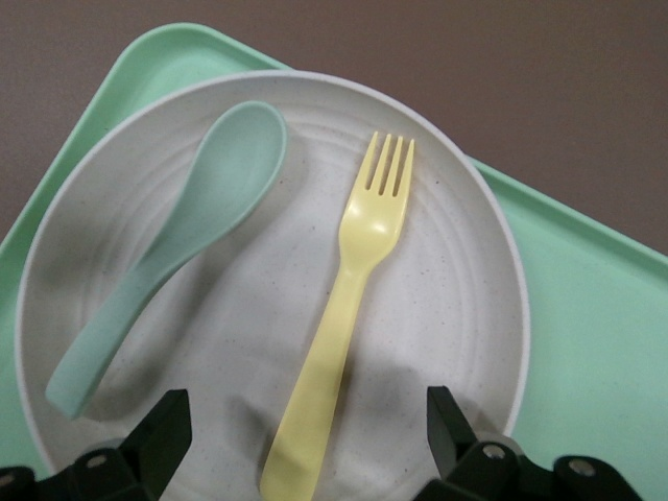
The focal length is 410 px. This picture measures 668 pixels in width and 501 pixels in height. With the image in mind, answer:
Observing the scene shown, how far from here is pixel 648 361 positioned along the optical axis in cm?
16.4

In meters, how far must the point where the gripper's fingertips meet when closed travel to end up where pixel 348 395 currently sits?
0.016

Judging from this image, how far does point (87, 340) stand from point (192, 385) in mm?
45

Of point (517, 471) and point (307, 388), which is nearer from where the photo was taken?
point (517, 471)

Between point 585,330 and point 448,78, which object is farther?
point 448,78

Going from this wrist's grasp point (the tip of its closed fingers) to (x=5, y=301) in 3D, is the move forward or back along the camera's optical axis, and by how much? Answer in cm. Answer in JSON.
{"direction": "forward", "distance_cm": 2.0}

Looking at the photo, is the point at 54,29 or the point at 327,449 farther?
the point at 54,29

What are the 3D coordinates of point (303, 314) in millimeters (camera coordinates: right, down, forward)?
(-14, 26, 171)

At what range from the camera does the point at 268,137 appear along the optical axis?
0.547ft

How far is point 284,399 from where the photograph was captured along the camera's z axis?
16.8cm

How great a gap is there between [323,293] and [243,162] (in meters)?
0.064

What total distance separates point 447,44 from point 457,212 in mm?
89

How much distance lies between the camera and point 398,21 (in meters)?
0.195

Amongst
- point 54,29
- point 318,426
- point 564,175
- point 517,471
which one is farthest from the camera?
point 54,29

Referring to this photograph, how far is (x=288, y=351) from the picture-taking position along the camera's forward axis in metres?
0.170

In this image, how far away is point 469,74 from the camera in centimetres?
18.8

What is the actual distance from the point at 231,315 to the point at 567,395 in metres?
0.144

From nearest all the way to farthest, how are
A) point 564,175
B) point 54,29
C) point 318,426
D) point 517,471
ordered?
point 517,471 < point 318,426 < point 564,175 < point 54,29

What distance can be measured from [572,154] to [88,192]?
0.209 metres

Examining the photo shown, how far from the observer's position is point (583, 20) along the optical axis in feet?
0.616

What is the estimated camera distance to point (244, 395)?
0.169 metres

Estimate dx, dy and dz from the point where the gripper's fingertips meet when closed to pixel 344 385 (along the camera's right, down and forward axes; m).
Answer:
(0.014, -0.005, 0.003)

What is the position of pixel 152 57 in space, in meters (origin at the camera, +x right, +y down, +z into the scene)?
(-0.087, -0.092, 0.189)

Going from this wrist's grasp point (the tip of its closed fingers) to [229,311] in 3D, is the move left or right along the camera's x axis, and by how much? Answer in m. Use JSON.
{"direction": "left", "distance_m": 0.035}

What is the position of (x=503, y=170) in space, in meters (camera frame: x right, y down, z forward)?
(0.075, -0.037, 0.181)

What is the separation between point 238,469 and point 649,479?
165mm

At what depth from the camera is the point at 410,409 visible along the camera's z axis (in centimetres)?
16.3
